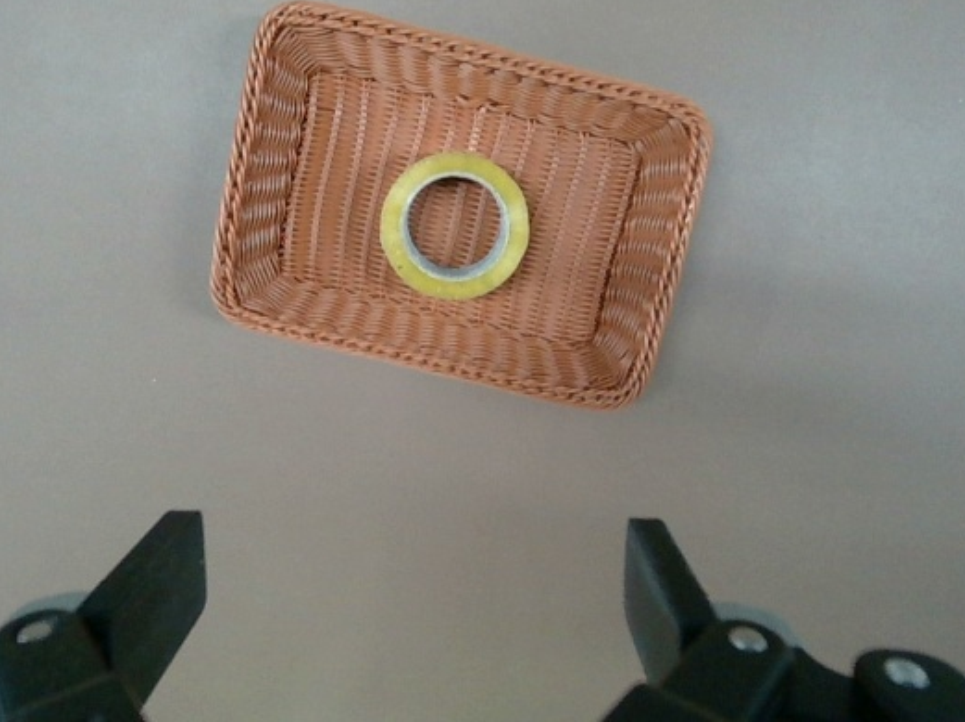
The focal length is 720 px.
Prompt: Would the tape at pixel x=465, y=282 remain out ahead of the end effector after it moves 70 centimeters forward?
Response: no

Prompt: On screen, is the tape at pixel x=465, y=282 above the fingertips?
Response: yes

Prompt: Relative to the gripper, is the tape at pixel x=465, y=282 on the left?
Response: no

